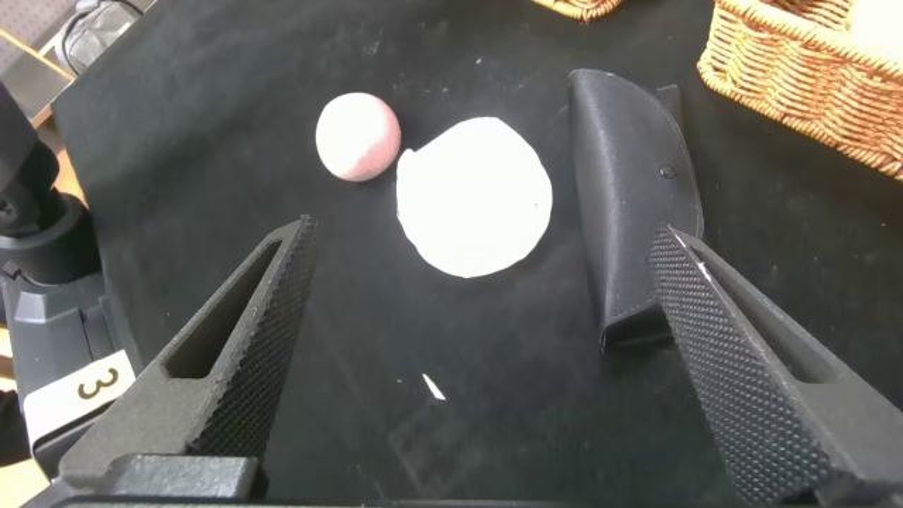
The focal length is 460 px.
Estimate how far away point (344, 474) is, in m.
0.29
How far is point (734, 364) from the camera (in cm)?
8.9
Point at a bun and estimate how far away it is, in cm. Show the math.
Position in the image: (359, 137)
Edges: (359, 92), (359, 181)
Apparent span = 181 − 92 = 89 px
Physical span ≈ 6.8 cm
Distance = focal length × physical span ÷ apparent span = 460 × 6.8 ÷ 89 = 35.1 cm
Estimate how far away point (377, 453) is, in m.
0.29
